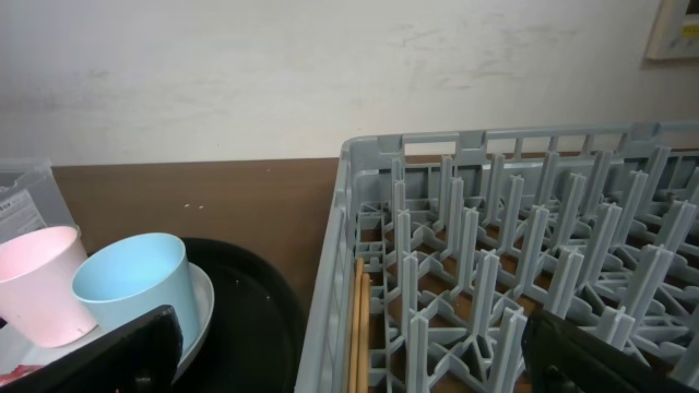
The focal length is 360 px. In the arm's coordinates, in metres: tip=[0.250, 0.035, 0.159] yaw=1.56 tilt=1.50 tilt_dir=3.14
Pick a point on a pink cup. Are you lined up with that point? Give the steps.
Pink cup: at (61, 325)
Where the gripper would land if it went straight down: below the picture
Gap right in the picture ~ -0.245 m
Gap up in the picture ~ 0.129 m
Picture right, in the arm's axes = (cos(yaw), sin(yaw)) = (cos(1.56), sin(1.56)) = (0.011, 1.000)
Picture up, in the arm's axes = (-sin(yaw), cos(yaw)) = (-1.000, 0.011)
Move = gap right * picture right + gap up * picture up = -0.245 * (0.011, 1.000) + 0.129 * (-1.000, 0.011) = (-0.132, -0.244) m
New position = tip + move = (0.250, 0.035) + (-0.132, -0.244) = (0.118, -0.209) m
Distance to move = sqrt((-0.132)**2 + (-0.244)**2) = 0.277 m
Lined up (within 0.02 m)? 0.277 >= 0.02, so no
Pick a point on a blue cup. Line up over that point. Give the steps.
Blue cup: at (132, 278)
Where the gripper would land if it went straight down: below the picture
Gap right in the picture ~ -0.185 m
Gap up in the picture ~ 0.149 m
Picture right, in the arm's axes = (cos(yaw), sin(yaw)) = (cos(1.56), sin(1.56)) = (0.011, 1.000)
Picture up, in the arm's axes = (-sin(yaw), cos(yaw)) = (-1.000, 0.011)
Move = gap right * picture right + gap up * picture up = -0.185 * (0.011, 1.000) + 0.149 * (-1.000, 0.011) = (-0.151, -0.183) m
New position = tip + move = (0.250, 0.035) + (-0.151, -0.183) = (0.099, -0.148) m
Distance to move = sqrt((-0.151)**2 + (-0.183)**2) = 0.237 m
Lined up to begin with (within 0.02 m)? 0.237 >= 0.02, so no
